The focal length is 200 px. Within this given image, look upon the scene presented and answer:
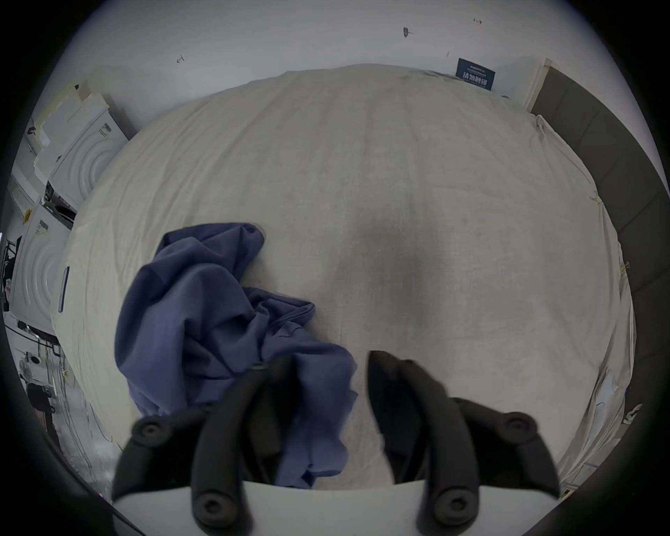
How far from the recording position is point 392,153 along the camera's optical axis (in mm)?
229

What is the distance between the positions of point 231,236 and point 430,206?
0.207 meters

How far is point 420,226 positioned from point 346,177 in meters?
0.102

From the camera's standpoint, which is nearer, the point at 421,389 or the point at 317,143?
the point at 421,389

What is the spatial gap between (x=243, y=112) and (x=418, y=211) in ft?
1.462

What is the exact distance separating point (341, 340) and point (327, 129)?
0.297m

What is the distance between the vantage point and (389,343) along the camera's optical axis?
15.3cm

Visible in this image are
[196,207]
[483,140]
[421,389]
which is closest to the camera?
[421,389]

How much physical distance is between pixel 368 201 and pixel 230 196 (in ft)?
0.564

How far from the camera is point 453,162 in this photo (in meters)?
0.220

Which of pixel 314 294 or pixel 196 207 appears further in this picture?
pixel 196 207

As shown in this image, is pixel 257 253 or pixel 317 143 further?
pixel 317 143

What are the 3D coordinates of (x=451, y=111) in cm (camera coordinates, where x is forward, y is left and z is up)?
(28.6, -24.9, 33.6)

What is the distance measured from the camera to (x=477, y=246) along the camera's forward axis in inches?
6.87

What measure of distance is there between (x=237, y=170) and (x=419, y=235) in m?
0.253

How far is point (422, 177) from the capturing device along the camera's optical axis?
0.691 ft

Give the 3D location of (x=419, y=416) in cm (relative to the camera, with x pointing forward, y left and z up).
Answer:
(5.4, -3.0, -5.3)

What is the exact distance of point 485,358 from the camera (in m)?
0.137

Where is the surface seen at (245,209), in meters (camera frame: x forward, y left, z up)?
(0.211, 0.105, 0.069)

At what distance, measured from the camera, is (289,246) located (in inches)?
7.46

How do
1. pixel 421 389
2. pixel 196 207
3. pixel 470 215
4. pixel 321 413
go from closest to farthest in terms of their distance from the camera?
1. pixel 421 389
2. pixel 321 413
3. pixel 470 215
4. pixel 196 207

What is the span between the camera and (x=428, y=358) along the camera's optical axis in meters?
0.145

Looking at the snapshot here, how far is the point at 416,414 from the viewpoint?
5.6cm
